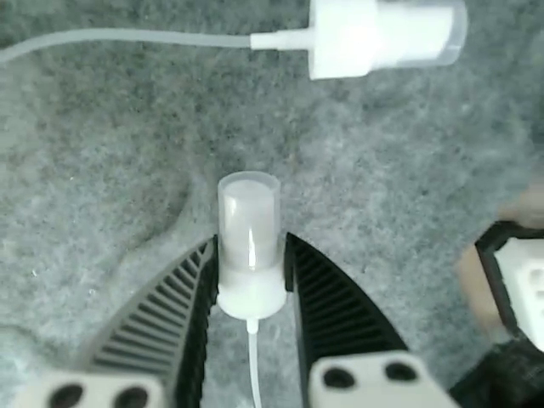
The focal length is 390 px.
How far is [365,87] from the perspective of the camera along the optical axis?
0.437 feet

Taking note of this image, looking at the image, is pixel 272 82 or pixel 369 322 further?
pixel 272 82

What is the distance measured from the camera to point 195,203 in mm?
151

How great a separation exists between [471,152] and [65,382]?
0.147 meters

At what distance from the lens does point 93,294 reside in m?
0.163

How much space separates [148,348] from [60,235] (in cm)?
8.6

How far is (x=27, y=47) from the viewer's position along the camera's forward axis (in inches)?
4.98

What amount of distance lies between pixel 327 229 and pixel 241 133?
5.3 centimetres

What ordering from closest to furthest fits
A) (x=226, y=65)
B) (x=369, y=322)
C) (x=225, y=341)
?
(x=369, y=322), (x=226, y=65), (x=225, y=341)

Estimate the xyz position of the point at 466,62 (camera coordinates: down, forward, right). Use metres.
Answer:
(-0.047, 0.131, 0.068)

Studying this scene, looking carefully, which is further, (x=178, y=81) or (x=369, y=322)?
(x=178, y=81)

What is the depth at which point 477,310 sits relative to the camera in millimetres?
179

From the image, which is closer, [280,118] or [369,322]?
[369,322]

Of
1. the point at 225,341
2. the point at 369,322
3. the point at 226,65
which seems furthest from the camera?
the point at 225,341

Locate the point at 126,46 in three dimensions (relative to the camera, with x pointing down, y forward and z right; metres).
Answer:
(-0.051, 0.127, -0.045)

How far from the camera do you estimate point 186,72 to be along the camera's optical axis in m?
0.131

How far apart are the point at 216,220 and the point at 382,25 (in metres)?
0.089

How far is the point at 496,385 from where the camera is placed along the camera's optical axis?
19.4 centimetres

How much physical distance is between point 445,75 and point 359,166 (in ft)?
0.138

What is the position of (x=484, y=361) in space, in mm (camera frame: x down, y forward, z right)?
(80, 193, 111)

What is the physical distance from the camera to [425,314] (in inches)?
7.05

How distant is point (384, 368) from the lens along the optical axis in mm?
75

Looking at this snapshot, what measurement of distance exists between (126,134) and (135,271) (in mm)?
57
